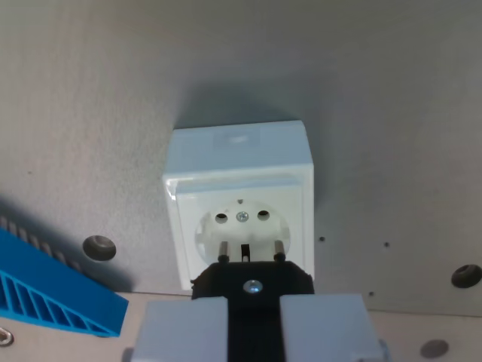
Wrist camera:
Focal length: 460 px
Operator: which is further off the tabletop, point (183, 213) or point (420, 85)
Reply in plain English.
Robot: Point (183, 213) is higher.
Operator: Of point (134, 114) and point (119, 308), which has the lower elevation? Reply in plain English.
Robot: Point (134, 114) is lower.
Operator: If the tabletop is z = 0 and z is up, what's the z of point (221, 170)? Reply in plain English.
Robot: Its height is 4.2 centimeters.
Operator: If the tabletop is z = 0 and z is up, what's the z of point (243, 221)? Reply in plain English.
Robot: Its height is 3.0 centimeters.
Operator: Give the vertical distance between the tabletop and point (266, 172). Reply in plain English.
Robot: Its height is 4.2 centimeters.
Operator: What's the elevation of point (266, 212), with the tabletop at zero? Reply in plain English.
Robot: It's 3.1 centimeters up.
